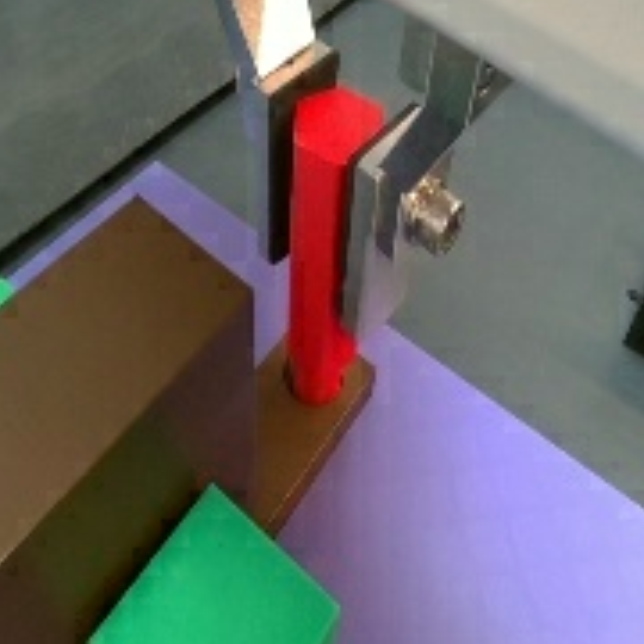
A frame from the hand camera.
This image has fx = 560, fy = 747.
1. Which of these two is further from the camera: the spot at x=627, y=205, the brown bar at x=48, y=402?
I'd go with the spot at x=627, y=205.
2. camera to the spot at x=109, y=241 distance pls
I need it in cm.
Roughly 10.1 centimetres.
3. What distance is the spot at x=116, y=59 from the camera at? I need it in cm.
The spot at x=116, y=59 sits about 33.8 centimetres away.
4. Which is farther away in this picture, the spot at x=313, y=434 or the spot at x=101, y=577?
Looks like the spot at x=313, y=434.
5. Depth to the spot at x=33, y=384, please. I need it in cm.
Around 8.2 centimetres.
6. How far from the spot at x=116, y=59 is the brown bar at x=48, y=402? I need it in cm.
Estimated: 29.9 centimetres.
7. Along the viewing direction, how far away is the spot at x=345, y=434? I need it in cm.
I'd say 17.9 centimetres.
